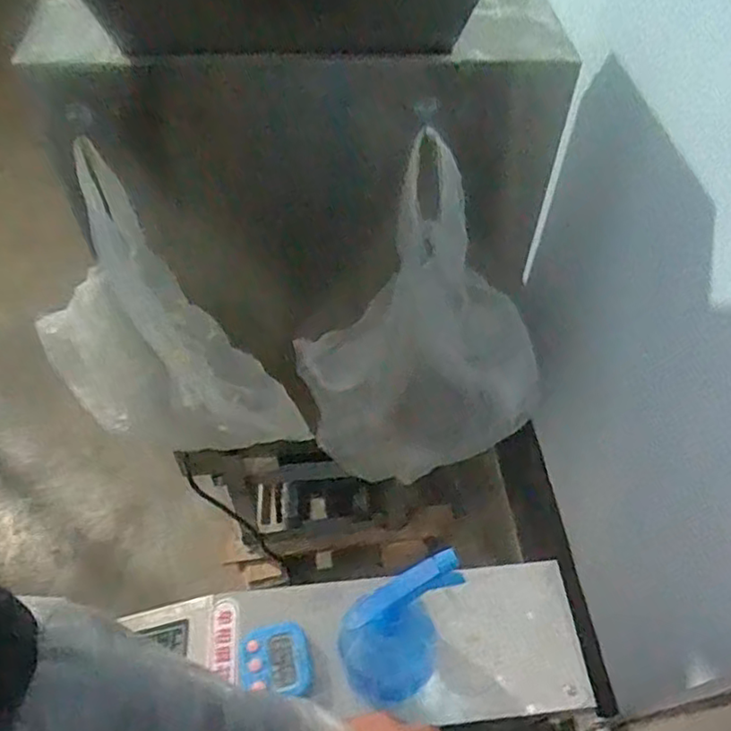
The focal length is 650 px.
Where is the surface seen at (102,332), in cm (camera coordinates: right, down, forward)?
(-36.2, -4.5, 92.2)

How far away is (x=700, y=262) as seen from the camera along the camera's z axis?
32.91 inches

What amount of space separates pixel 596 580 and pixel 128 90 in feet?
3.168

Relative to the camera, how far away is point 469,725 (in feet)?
1.908

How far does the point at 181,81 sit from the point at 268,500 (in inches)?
35.15

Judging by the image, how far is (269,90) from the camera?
718mm

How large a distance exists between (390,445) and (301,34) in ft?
1.968

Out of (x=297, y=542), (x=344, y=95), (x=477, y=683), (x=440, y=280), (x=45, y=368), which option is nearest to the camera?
(x=477, y=683)

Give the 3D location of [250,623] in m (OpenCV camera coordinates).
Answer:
(-0.112, 0.252, 0.639)

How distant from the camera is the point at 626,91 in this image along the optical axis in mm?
1016

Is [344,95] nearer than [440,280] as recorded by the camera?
Yes

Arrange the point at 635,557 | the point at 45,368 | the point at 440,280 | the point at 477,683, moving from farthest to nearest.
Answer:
the point at 45,368 → the point at 635,557 → the point at 440,280 → the point at 477,683

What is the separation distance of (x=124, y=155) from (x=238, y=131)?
0.587 feet

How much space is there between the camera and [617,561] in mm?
1022

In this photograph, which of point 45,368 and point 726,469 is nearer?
point 726,469

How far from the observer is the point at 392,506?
1515 mm

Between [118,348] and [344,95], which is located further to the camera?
[118,348]

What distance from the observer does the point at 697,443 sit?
91.4cm

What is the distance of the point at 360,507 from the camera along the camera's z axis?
1.512 m

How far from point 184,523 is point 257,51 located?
1287mm

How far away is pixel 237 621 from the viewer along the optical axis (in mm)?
640

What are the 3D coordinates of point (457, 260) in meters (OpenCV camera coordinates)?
(0.120, -0.136, 0.840)

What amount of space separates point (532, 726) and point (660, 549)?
49.5 centimetres
